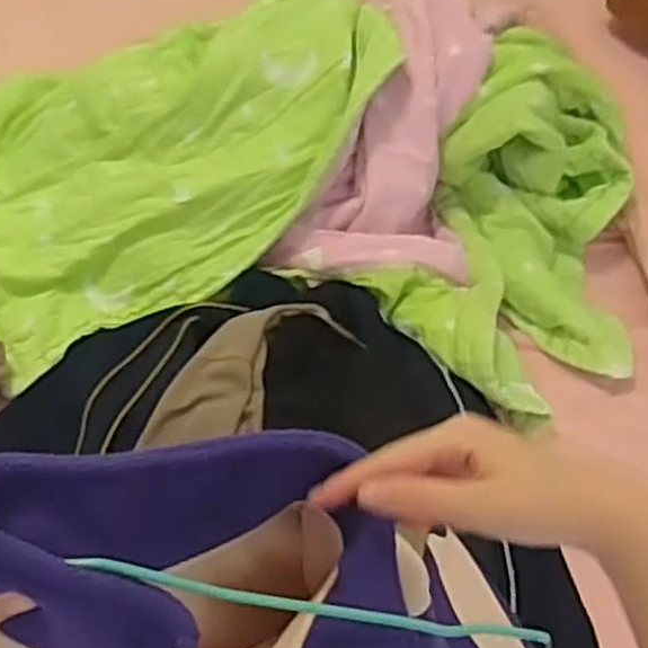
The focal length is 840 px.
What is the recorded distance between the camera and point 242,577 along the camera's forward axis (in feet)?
1.477

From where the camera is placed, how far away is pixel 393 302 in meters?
1.071

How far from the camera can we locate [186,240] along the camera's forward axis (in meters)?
1.061

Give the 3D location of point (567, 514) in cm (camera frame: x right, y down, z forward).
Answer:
(10.8, 8.7, 38.1)

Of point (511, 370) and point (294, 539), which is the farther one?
point (511, 370)

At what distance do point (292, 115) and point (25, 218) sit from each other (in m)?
0.372

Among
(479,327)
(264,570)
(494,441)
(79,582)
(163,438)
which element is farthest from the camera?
(479,327)

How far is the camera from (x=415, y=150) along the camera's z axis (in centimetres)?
113.4

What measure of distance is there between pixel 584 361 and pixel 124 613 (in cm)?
88.6

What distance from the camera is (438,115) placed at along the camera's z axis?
3.827 ft

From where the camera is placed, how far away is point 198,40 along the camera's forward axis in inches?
45.31

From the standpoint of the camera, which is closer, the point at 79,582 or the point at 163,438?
the point at 79,582

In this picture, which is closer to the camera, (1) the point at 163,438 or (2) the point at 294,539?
(2) the point at 294,539

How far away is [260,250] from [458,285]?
0.821ft

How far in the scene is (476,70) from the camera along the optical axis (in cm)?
118.9

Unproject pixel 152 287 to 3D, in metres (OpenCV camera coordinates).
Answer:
(-0.218, -0.042, 1.075)

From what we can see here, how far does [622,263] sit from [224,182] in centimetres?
54.6

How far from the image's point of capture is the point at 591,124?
47.61 inches

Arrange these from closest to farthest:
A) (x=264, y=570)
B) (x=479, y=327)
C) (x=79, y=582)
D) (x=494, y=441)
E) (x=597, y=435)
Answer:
(x=79, y=582), (x=494, y=441), (x=264, y=570), (x=479, y=327), (x=597, y=435)

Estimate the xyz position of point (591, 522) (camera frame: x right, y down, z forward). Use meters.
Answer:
(0.118, 0.089, 0.378)

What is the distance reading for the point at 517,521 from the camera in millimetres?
386

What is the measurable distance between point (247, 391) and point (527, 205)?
20.72 inches
